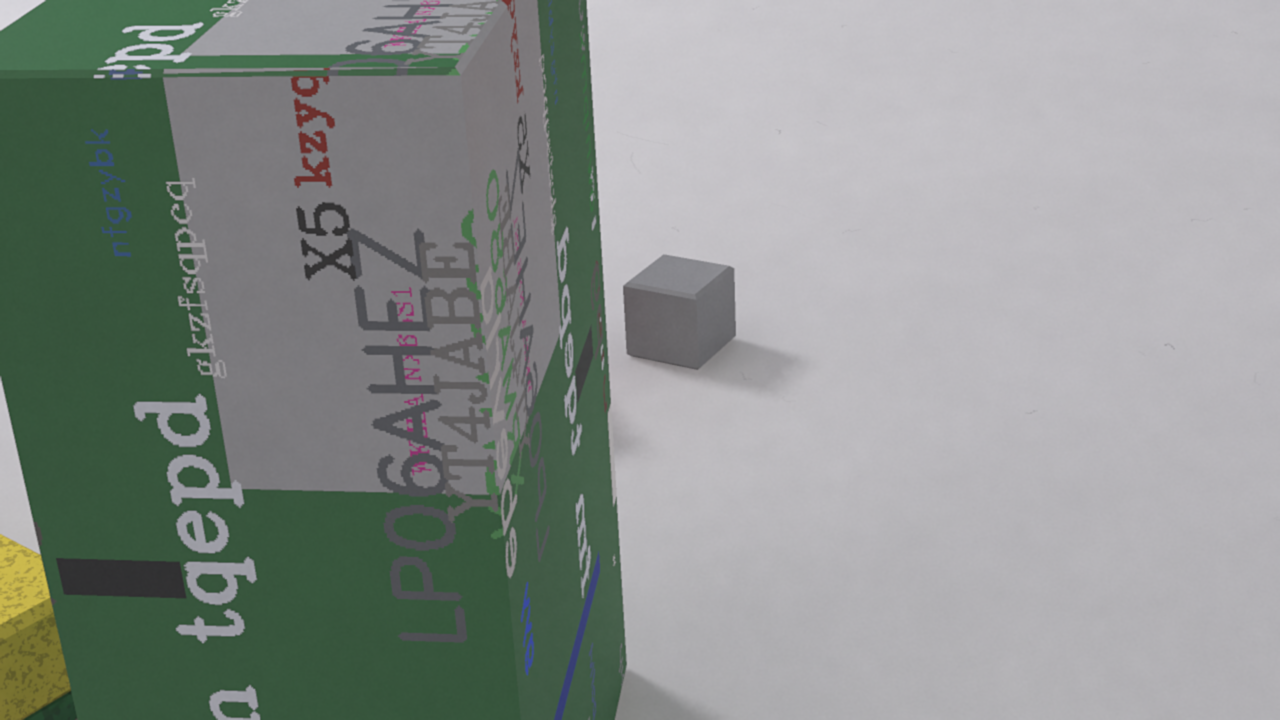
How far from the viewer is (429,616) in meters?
0.255

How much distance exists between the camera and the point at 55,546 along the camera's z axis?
257 millimetres

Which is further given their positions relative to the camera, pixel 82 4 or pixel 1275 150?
pixel 1275 150

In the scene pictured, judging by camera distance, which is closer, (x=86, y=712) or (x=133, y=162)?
(x=133, y=162)

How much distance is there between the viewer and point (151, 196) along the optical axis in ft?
0.758

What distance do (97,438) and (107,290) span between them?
23 mm

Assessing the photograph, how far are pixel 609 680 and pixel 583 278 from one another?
0.270ft

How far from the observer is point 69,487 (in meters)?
0.253

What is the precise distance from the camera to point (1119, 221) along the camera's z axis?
1.849 ft

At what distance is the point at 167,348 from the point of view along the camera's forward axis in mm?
241

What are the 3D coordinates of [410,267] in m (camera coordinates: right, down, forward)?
(-0.029, -0.012, 0.231)

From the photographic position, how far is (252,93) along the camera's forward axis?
22.3 cm

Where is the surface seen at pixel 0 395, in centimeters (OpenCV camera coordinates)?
(-17.1, 0.9, 49.3)

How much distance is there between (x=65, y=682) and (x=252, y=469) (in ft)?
0.439

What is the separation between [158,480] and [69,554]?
0.064ft

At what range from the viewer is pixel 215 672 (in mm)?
264

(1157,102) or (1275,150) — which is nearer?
(1275,150)
